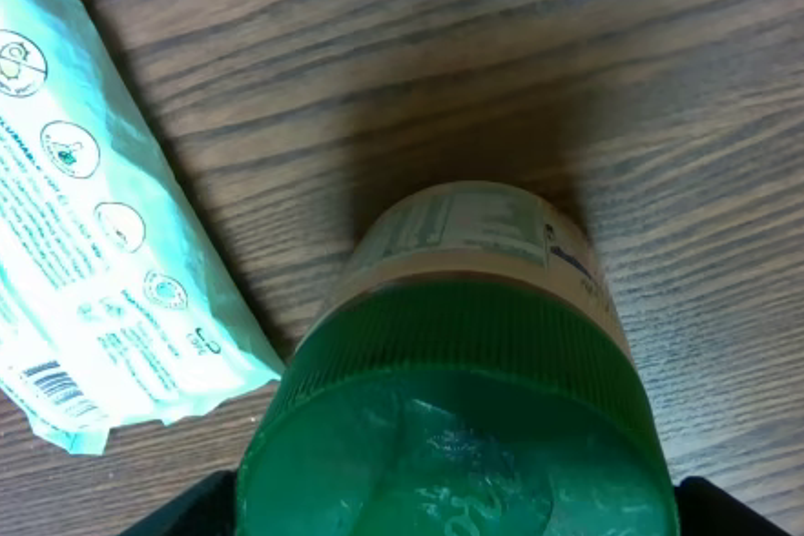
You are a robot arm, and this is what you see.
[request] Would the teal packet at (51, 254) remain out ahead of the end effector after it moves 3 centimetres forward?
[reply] Yes
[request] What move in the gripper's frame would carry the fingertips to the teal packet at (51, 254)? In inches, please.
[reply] Move the gripper 3.9 inches left, 0.8 inches up and 2.3 inches forward.
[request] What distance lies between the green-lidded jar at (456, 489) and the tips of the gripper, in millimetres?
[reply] The gap is 15 millimetres.
